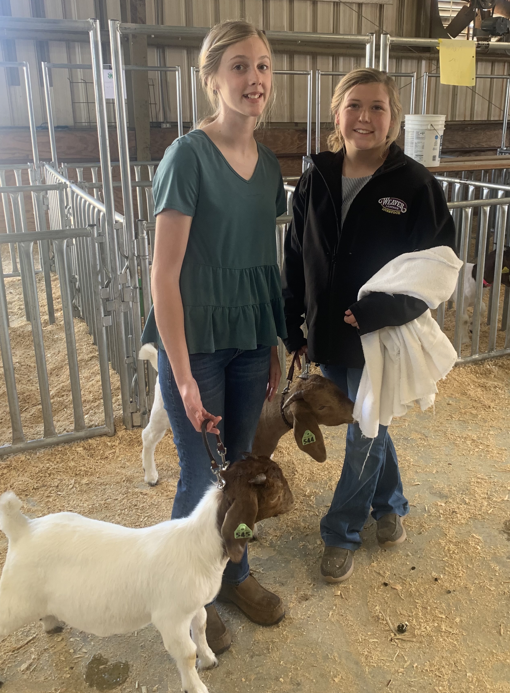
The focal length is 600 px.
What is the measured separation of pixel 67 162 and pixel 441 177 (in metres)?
4.90

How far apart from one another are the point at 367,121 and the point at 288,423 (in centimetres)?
115

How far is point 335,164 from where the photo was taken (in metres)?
2.18

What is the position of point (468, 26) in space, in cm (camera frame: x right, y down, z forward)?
(346, -519, 967)

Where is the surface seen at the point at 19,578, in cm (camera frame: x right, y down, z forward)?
(-73, 72, 184)

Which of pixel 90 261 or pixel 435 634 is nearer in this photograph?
pixel 435 634

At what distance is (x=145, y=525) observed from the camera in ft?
9.12

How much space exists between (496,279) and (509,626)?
3.04m

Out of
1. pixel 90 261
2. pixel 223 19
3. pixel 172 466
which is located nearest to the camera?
pixel 172 466

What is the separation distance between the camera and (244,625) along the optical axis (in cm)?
221

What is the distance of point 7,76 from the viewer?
7675 millimetres

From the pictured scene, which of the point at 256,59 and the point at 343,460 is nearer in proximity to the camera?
the point at 256,59

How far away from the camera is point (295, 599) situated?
235cm

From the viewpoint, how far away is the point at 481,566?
251 centimetres

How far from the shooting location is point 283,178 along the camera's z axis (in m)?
6.56

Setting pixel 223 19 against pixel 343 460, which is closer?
pixel 343 460

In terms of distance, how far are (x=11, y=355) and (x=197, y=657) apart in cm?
221

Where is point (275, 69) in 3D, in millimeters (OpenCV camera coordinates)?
(302, -3997, 8603)

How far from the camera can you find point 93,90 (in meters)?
7.56

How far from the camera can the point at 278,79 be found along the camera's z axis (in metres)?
9.20

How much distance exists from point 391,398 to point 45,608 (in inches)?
52.8

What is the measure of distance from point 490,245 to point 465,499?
20.4ft

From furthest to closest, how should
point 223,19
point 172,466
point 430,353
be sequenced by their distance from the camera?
point 223,19, point 172,466, point 430,353
